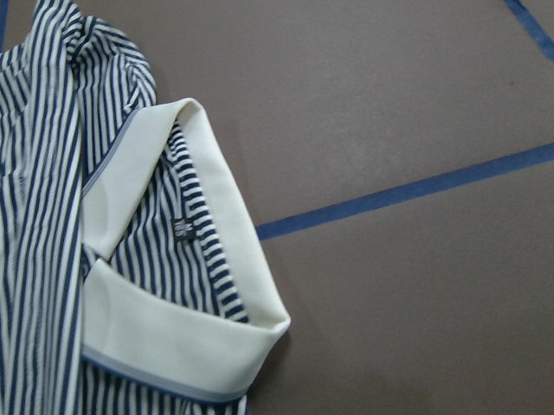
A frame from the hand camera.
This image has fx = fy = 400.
Give the depth of pixel [344, 304] relative to the camera. No need to be exact. Spell it out. Answer: Twenty-one centimetres
Judging by depth only, is pixel [200, 48] nearer to the viewer than pixel [325, 152]? (yes/no) Answer: No
Range to pixel [262, 130]? No need to be exact. Spell it out. Answer: Twenty-seven centimetres
Guess how far pixel [282, 223] is from the lens. No need to be exact. Spell it out. Answer: Twenty-four centimetres
Give the depth of pixel [228, 236] relative to the camera. No need to be exact. Spell it out. Answer: Twenty-two centimetres
Looking at this photo, what's the depth of pixel [93, 296]? No need to be exact. Spell it out. Answer: Twenty-two centimetres
Report the point-to-point distance between pixel [344, 304] and pixel [282, 223]. No need to be exact. Spell it out. Answer: Six centimetres
